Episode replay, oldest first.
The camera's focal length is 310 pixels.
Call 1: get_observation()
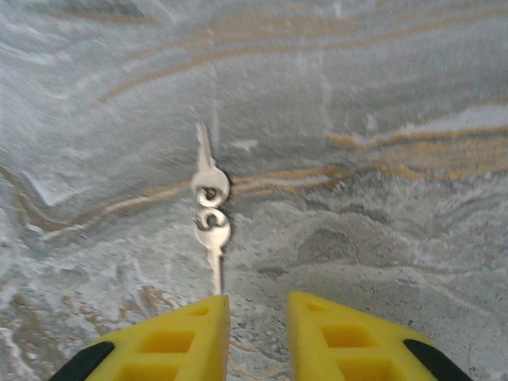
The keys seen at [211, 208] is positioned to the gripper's left.
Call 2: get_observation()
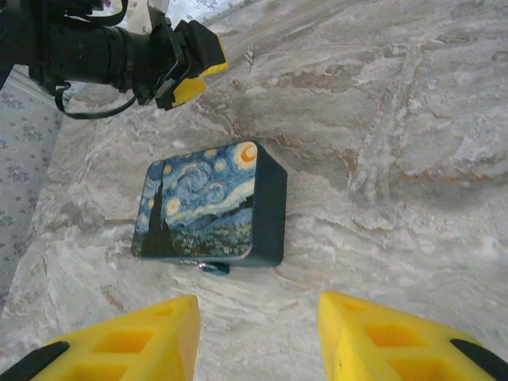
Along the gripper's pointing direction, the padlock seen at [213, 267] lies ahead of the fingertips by 22 centimeters.
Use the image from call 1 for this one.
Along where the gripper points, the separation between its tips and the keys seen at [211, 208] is 3 centimeters.
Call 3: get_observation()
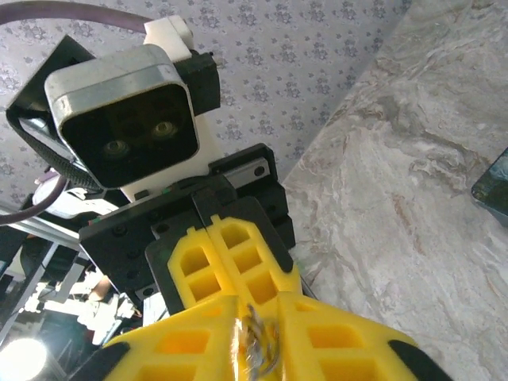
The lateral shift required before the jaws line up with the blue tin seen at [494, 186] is 25 centimeters right.
